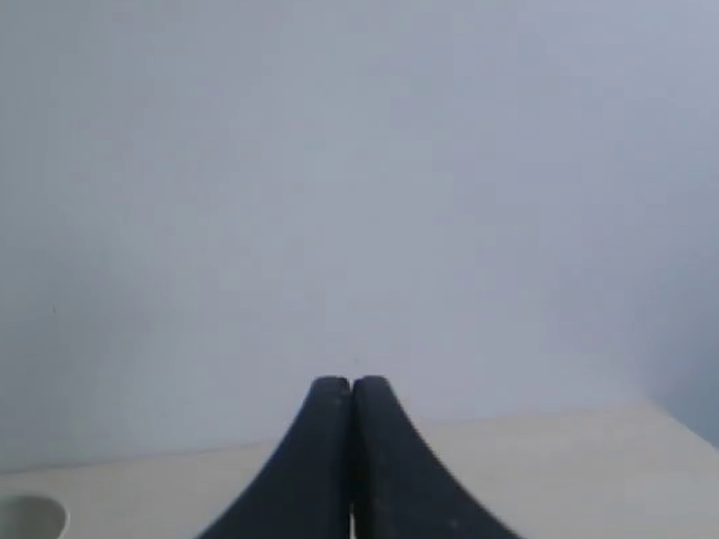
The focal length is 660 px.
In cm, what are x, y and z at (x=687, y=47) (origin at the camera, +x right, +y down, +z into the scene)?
(31.7, -21.5, 64.1)

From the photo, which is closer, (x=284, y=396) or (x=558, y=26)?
(x=558, y=26)

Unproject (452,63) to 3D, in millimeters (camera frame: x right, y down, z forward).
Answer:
(88, -195, 619)

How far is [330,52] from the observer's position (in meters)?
0.601

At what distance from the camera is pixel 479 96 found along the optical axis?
0.632 meters

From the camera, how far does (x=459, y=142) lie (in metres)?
0.644

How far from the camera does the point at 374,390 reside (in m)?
0.110

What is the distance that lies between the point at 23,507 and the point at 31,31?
398 mm

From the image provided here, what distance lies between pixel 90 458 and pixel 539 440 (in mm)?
460

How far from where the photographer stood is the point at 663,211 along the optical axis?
693 millimetres

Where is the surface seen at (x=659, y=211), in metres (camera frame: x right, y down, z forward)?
(0.311, -0.061, 0.692)

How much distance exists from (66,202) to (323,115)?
0.257m

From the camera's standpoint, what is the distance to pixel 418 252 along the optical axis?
672mm

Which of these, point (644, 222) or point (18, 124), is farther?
point (644, 222)

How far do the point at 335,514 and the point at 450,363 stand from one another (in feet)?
2.119

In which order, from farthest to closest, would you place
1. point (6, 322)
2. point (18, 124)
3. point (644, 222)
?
point (644, 222)
point (6, 322)
point (18, 124)

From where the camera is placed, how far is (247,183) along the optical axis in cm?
63.1

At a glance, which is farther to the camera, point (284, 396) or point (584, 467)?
point (284, 396)

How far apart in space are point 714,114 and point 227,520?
0.723m

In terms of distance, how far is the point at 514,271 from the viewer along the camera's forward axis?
0.691 m

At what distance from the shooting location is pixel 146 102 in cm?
59.6

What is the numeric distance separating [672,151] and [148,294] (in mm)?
546

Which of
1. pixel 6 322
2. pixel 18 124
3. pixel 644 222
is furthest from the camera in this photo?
pixel 644 222
